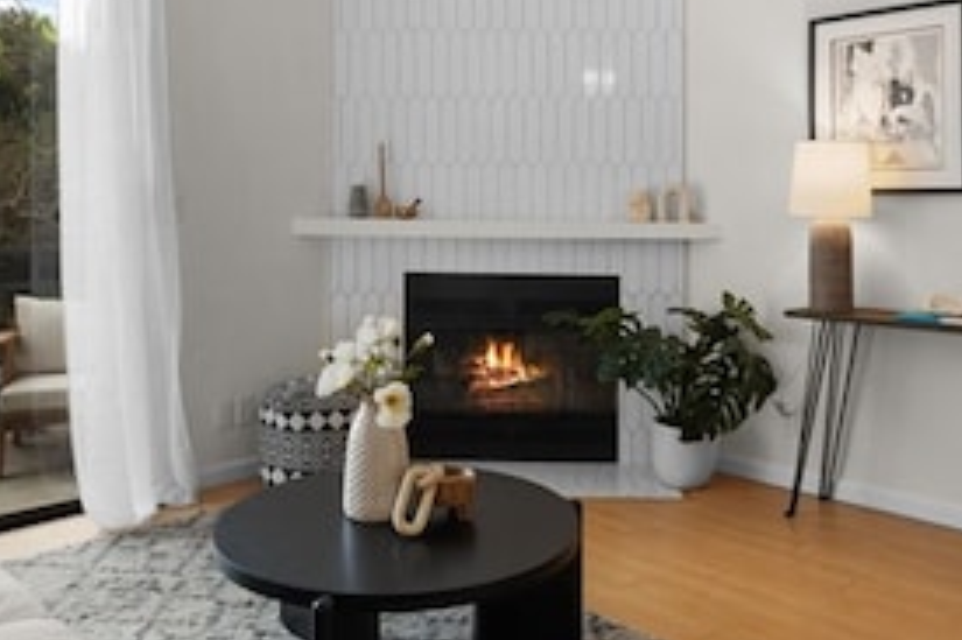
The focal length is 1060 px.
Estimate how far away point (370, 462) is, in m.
2.650
